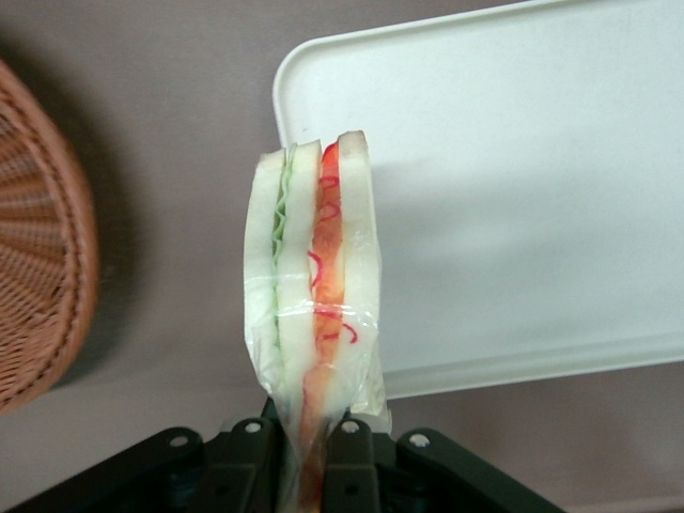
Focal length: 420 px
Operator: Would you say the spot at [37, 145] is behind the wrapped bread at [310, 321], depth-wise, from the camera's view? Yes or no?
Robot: yes
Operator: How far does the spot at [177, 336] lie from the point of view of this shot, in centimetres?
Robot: around 33.1 centimetres
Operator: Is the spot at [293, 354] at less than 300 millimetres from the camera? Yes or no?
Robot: yes
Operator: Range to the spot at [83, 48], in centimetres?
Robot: around 27.0 centimetres
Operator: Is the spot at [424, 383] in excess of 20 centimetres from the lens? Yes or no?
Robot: yes
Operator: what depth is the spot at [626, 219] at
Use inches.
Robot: around 11.7 inches
